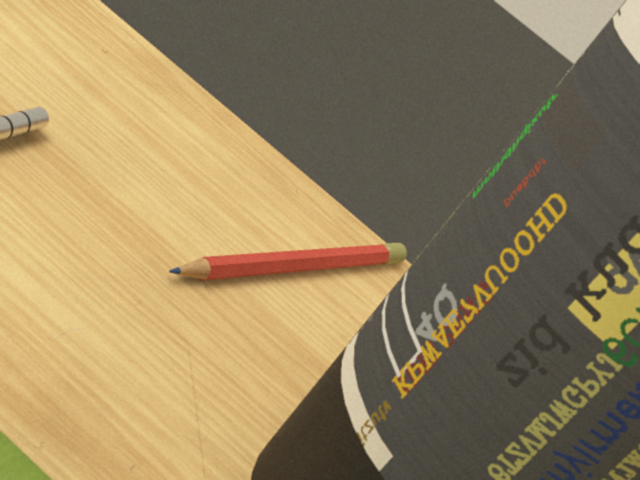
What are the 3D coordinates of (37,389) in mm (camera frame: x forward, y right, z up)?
(240, -62, -33)

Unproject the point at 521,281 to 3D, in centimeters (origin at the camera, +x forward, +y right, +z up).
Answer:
(19.7, 3.6, -0.7)

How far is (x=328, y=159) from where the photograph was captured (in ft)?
8.462

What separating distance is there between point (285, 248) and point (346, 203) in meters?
2.117

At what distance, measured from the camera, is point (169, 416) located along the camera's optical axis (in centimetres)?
25.7

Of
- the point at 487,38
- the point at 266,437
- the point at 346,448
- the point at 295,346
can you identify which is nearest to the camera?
the point at 346,448

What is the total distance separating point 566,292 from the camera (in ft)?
0.626

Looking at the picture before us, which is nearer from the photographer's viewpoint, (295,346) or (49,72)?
(295,346)

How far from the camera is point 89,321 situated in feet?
0.876

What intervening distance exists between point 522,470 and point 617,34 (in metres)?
0.081

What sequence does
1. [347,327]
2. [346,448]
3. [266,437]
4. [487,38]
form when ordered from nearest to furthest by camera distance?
1. [346,448]
2. [266,437]
3. [347,327]
4. [487,38]

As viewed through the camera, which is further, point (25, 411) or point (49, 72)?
point (49, 72)

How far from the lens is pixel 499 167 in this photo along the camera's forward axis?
0.701ft

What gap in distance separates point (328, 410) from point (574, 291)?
6.7 cm

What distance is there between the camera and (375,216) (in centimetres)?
249.1

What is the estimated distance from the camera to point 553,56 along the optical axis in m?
4.531

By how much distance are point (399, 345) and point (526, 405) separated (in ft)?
0.103

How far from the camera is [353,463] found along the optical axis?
0.223 meters

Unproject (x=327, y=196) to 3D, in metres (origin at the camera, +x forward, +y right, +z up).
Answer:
(0.388, 0.003, 0.015)

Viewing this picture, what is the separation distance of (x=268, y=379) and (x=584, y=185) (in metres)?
0.125

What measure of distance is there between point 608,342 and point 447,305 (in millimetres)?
34

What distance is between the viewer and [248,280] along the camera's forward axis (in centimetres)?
31.9

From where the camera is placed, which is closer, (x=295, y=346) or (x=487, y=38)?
(x=295, y=346)
